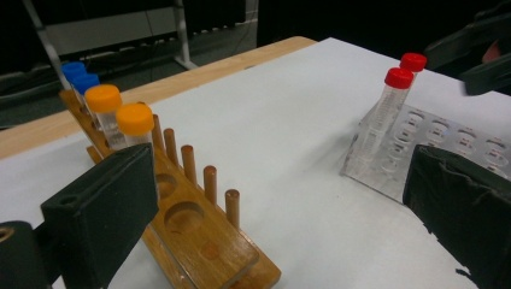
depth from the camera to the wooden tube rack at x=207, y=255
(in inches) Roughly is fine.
roughly 5 in

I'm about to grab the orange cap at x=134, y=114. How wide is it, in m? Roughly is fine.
roughly 0.02 m

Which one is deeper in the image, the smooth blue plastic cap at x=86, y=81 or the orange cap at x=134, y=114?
the smooth blue plastic cap

